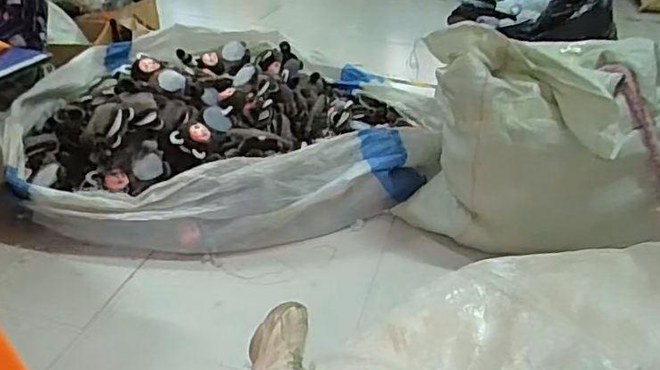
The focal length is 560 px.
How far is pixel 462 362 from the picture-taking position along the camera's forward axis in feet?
3.151

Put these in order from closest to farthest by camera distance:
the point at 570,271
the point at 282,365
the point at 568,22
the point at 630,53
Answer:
the point at 282,365 < the point at 570,271 < the point at 630,53 < the point at 568,22

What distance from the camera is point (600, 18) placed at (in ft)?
5.474

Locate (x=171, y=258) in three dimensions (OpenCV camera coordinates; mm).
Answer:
(-422, 197, 1510)

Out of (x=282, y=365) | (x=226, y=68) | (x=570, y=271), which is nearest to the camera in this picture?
(x=282, y=365)

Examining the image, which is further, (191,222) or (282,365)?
(191,222)

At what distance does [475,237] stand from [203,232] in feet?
2.462

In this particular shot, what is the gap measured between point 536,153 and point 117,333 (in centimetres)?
108.6

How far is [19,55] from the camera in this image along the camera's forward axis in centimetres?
125.7

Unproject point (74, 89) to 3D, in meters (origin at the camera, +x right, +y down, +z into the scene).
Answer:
(-0.848, -0.318, 1.877)

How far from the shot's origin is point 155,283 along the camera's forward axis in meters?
1.442

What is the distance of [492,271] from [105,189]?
1.001m

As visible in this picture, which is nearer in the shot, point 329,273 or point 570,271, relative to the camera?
point 570,271

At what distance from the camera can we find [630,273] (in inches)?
45.17

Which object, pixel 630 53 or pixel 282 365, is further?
pixel 630 53

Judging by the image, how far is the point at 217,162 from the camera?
1492 mm

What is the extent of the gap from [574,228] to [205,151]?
1.107 meters

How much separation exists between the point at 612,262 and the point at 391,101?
3.220ft

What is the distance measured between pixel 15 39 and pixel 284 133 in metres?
0.833

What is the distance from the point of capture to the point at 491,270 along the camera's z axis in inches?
46.05

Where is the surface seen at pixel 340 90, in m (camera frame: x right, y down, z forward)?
(0.039, -0.341, 2.033)

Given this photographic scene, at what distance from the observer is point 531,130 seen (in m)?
1.353

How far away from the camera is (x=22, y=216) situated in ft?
5.002
